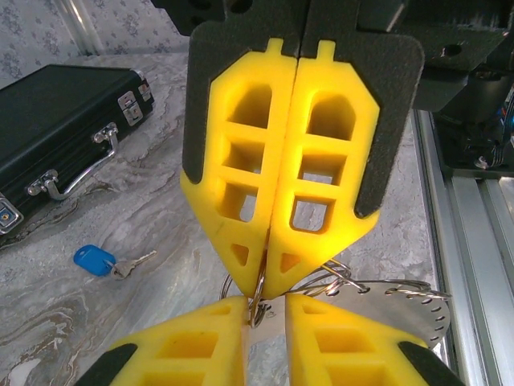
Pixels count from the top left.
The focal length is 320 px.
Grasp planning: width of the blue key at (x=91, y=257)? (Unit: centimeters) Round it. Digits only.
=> 2
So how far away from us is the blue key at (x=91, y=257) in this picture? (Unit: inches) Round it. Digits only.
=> 11
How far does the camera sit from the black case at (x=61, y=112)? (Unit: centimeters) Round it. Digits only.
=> 37
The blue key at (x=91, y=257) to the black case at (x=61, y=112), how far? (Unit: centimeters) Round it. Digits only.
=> 19
